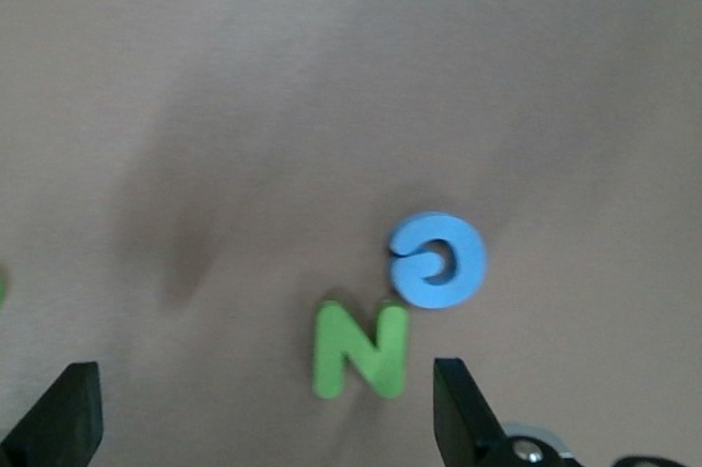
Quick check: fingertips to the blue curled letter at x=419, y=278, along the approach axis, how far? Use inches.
0.8 inches
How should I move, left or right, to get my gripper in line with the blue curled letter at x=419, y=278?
right
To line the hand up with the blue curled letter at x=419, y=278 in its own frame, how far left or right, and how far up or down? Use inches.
right by 1.9 inches / up by 0.8 inches
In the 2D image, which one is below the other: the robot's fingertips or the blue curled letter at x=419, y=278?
the robot's fingertips
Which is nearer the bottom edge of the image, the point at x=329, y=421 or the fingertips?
the point at x=329, y=421
